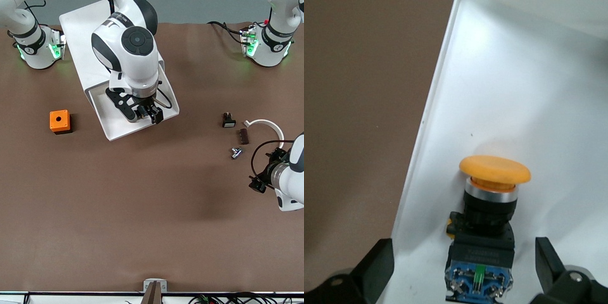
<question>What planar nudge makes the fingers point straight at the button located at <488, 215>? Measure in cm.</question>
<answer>right: 1.5 cm and up: 3.2 cm</answer>
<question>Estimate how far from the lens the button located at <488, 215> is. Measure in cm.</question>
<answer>12.6 cm</answer>
